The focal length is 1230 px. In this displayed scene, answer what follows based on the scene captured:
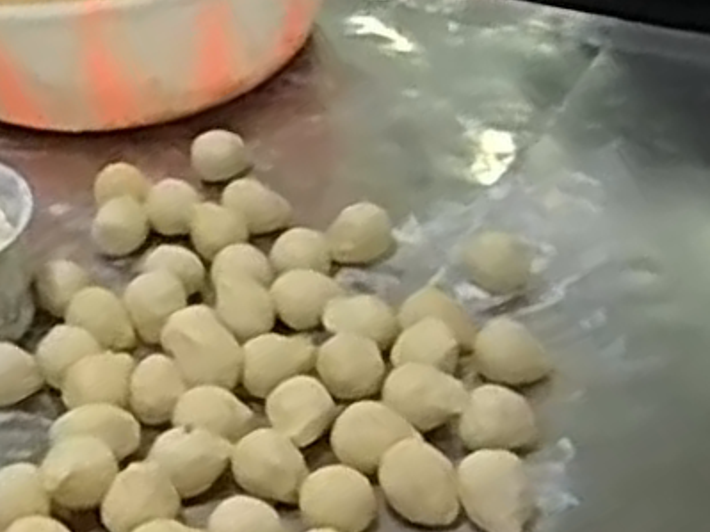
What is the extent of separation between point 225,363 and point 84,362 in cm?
8.8

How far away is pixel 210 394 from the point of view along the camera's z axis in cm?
74.5

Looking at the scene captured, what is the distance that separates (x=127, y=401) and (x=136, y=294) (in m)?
0.098

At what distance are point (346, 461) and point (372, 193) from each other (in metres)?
0.269

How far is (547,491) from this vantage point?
72.4 centimetres

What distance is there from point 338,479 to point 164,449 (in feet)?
0.338

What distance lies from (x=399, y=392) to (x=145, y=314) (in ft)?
0.630

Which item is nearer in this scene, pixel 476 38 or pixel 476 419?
pixel 476 419

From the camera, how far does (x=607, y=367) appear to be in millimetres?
794

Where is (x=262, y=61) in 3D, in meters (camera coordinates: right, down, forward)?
(-0.079, -0.175, 1.042)

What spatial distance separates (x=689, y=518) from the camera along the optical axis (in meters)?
0.727

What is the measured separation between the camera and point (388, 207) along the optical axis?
91.7cm

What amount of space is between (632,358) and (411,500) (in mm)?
189

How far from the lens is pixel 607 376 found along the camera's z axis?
78.3 cm

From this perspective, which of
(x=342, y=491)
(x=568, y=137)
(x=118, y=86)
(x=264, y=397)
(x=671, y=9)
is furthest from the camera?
(x=671, y=9)

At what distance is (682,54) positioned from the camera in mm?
1064

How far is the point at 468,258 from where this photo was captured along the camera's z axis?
87.0 cm

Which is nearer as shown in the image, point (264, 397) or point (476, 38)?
point (264, 397)

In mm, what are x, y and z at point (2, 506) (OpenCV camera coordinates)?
(-199, 136, 689)

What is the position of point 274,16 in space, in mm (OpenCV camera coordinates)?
(-66, -207, 1012)

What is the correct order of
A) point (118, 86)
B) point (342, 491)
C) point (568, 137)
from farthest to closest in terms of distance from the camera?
1. point (568, 137)
2. point (118, 86)
3. point (342, 491)

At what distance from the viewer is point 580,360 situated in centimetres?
80.1
